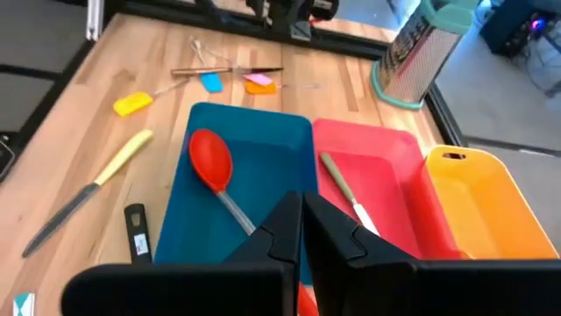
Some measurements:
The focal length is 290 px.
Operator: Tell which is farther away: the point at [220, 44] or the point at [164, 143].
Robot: The point at [220, 44]
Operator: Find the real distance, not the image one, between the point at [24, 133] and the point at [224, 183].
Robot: About 11.5in
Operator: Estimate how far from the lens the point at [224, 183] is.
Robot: About 16.2in
